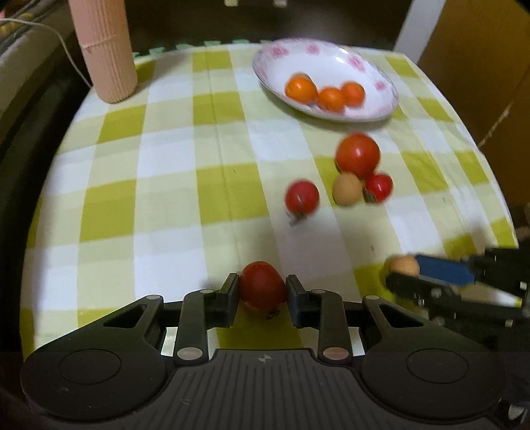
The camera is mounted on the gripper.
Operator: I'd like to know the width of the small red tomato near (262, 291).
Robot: I'd put it at 3.1 centimeters.
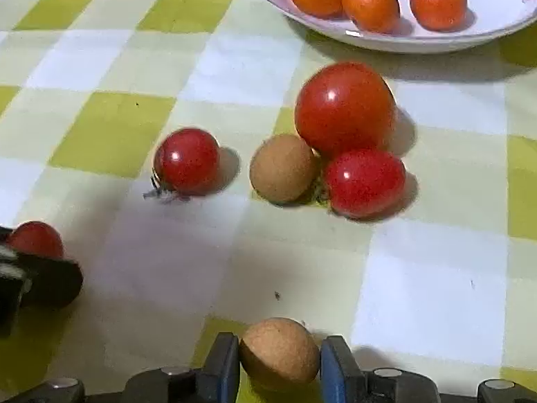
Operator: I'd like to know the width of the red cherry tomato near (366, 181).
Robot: I'd put it at 3.4 centimeters.
